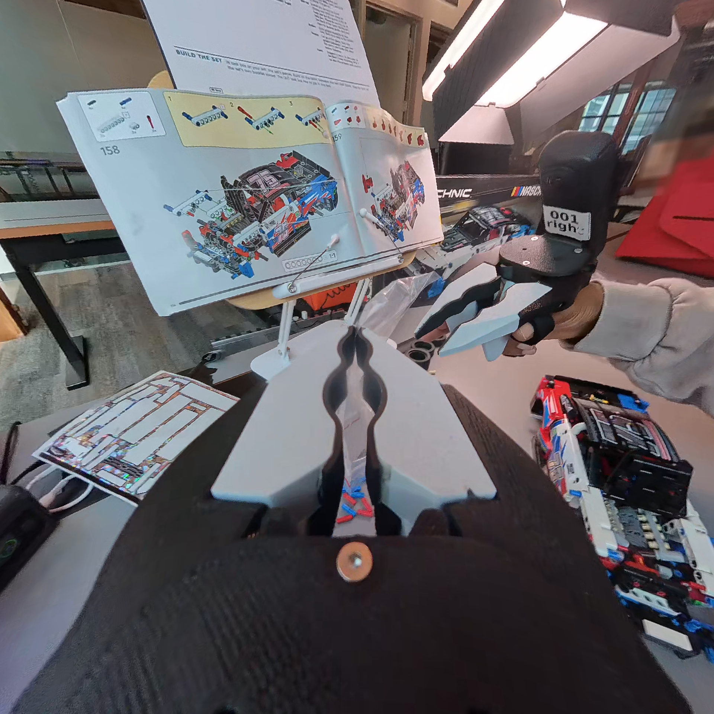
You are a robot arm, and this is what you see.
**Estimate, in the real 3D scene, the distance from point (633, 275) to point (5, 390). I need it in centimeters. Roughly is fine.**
Point (5, 390) lies at a distance from point (633, 275) of about 253cm.

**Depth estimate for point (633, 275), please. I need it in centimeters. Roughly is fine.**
Looking through the camera, point (633, 275) is about 82cm away.

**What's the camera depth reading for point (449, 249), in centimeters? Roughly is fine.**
The camera sees point (449, 249) at a depth of 64cm.

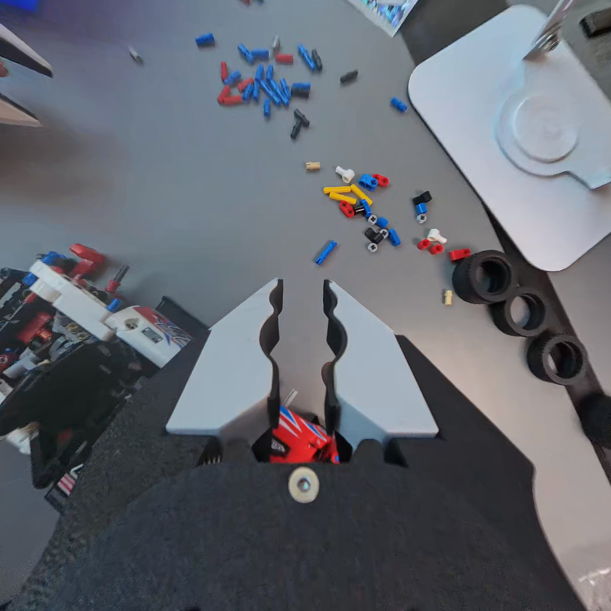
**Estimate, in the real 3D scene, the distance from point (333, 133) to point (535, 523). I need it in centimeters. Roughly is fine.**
Point (535, 523) lies at a distance from point (333, 133) of about 26cm.

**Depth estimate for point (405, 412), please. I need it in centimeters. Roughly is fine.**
Looking through the camera, point (405, 412) is about 7cm away.

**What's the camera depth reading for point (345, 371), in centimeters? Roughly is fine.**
The camera sees point (345, 371) at a depth of 8cm.

